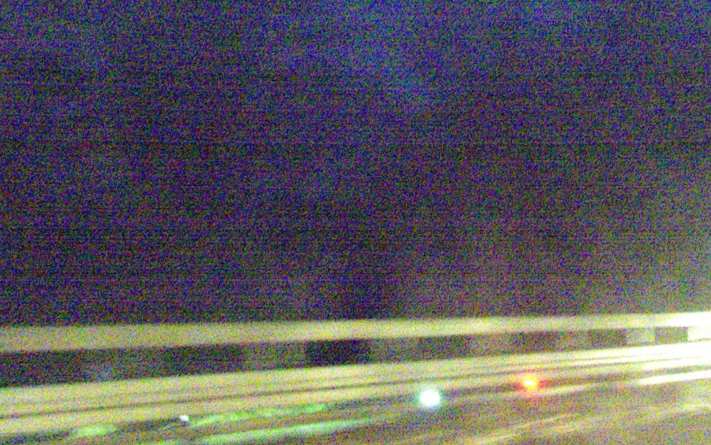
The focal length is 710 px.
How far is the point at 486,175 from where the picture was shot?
18.4 m

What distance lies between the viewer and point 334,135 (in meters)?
21.2

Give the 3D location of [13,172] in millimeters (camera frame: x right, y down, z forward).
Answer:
(-5427, -744, 11992)

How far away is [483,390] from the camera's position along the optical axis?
7.42 m

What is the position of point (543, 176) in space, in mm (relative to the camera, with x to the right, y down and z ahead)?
(4217, -986, 15738)

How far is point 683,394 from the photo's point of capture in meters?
8.43

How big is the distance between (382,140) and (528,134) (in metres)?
4.50

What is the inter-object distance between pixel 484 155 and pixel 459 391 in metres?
10.6

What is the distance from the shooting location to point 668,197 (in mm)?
16345

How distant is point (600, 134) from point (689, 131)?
12.7ft

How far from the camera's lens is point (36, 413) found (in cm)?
3496

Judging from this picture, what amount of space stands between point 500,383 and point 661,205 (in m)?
11.3

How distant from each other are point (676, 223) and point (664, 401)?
9.81 m

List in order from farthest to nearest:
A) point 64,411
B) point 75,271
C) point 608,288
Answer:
point 608,288, point 64,411, point 75,271

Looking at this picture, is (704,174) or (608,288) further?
(608,288)

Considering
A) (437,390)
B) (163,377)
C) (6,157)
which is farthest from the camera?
(6,157)

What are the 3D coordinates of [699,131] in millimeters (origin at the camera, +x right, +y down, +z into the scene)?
(7439, -1893, 14956)

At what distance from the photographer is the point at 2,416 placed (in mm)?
34878

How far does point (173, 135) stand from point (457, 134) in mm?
9027

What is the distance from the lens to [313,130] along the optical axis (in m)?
17.0

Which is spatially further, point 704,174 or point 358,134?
point 358,134

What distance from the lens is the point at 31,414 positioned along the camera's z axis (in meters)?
34.9
